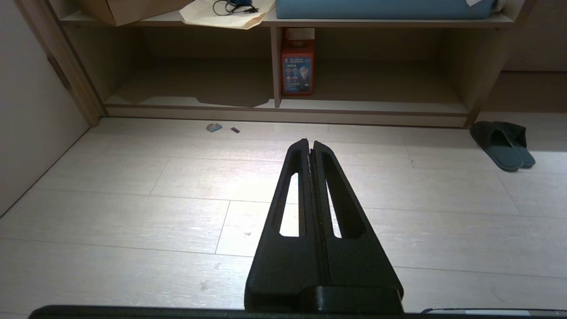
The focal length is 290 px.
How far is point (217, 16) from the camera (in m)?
1.021
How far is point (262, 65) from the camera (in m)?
1.502
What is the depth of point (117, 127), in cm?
128.3
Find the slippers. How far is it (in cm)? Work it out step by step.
Location: (502, 140)
Edges: (483, 151), (526, 138)
Apparent span = sqrt((526 - 483)**2 + (151 - 138)**2) = 45 px
Real span ~ 17.2 cm
Depth = focal length * real span / apparent span = 290 * 17.2 / 45 = 110.8 cm
